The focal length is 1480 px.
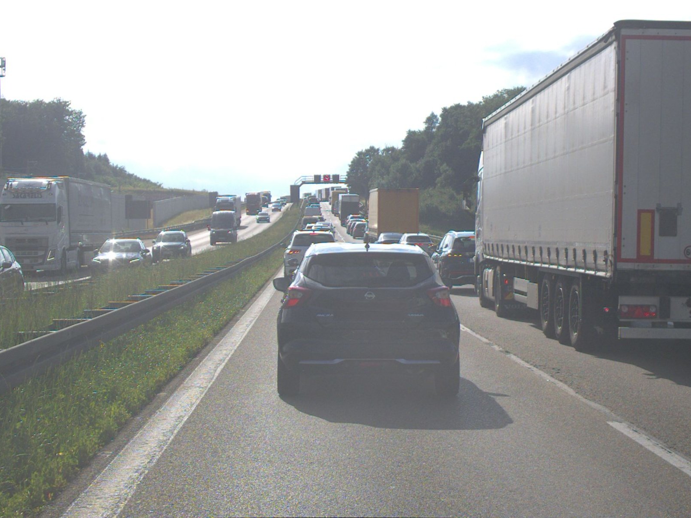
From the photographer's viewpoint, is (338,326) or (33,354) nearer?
(33,354)

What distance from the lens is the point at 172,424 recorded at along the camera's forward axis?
39.3ft

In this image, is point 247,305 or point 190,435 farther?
point 247,305

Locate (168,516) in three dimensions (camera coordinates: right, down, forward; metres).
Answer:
(-0.97, 1.40, 8.13)

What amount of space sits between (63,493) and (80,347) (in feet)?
13.7

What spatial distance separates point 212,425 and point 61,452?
2.10 m

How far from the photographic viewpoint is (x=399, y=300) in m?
13.5

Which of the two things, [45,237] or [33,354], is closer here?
[33,354]

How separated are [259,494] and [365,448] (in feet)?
6.70

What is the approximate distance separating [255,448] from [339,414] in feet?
7.28

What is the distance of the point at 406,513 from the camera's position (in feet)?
27.0

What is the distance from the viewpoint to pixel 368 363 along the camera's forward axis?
13.5 m

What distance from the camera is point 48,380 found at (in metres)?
11.5

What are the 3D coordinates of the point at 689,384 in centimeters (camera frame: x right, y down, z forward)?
(363, 132, 1564)

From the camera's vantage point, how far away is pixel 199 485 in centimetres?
911

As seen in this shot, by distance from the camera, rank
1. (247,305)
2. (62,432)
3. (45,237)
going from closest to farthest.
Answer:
(62,432) → (247,305) → (45,237)

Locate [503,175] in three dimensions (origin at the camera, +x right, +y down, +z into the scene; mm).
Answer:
(3137, -1644, 29373)

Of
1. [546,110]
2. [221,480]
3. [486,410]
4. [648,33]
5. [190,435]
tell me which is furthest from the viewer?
[546,110]

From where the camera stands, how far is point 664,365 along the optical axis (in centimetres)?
1783

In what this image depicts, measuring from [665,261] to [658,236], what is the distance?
0.96 ft

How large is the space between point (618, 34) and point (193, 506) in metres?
10.8

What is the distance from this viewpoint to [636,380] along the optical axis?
1642 centimetres

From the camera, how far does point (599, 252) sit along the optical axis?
18.8 metres
